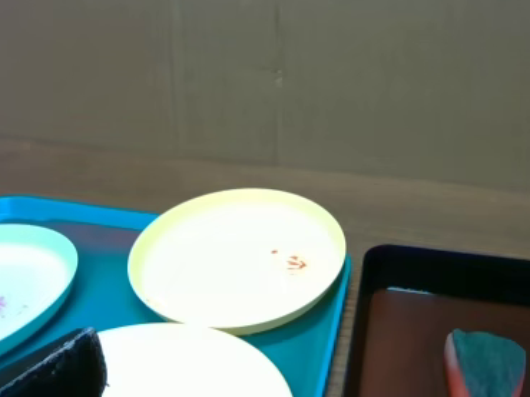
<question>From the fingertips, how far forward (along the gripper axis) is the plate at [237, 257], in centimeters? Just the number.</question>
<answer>28.5</answer>
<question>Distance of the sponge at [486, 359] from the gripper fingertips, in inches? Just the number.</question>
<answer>9.6</answer>
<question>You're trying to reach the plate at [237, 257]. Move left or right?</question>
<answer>left</answer>
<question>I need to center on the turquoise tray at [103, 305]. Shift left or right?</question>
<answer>left</answer>
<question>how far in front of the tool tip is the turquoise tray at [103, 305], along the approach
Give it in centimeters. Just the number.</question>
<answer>22.6</answer>
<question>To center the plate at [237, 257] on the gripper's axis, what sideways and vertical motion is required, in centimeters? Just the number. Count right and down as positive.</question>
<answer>[-8.1, 16.6]</answer>
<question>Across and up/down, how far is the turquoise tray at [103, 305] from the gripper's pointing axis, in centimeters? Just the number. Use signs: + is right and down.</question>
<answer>[-18.0, 17.5]</answer>
